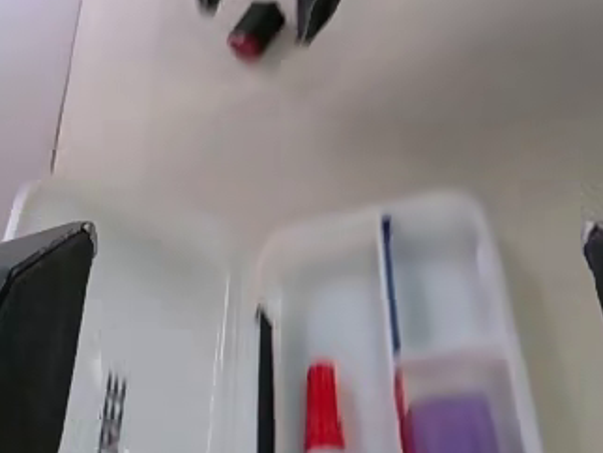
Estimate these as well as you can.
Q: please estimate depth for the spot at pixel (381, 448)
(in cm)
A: 23.1 cm
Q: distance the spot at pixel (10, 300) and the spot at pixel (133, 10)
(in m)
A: 0.394 m
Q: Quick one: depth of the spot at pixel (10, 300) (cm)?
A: 7.5 cm
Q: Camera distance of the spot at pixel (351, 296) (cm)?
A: 26.4 cm
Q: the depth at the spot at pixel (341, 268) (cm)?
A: 27.2 cm
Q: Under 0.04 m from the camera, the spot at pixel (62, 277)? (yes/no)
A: no
